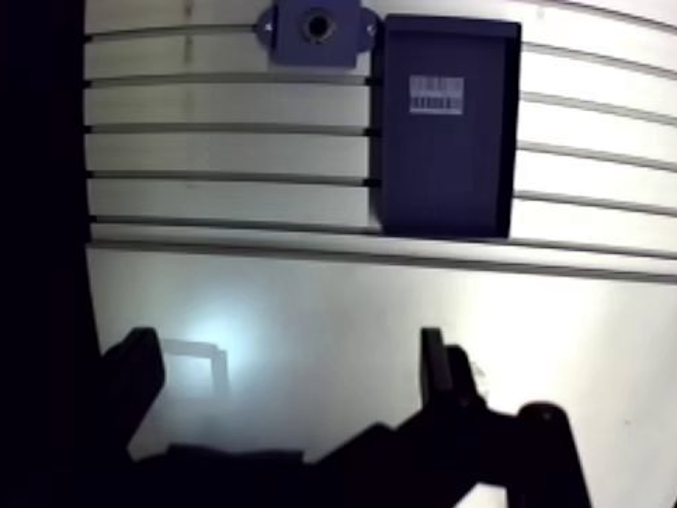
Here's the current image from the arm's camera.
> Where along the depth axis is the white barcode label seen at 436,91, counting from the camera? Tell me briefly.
Looking through the camera, the white barcode label seen at 436,91 is about 48.7cm away.
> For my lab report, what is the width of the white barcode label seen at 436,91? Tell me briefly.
Width-wise, the white barcode label seen at 436,91 comes in at 5.0cm.
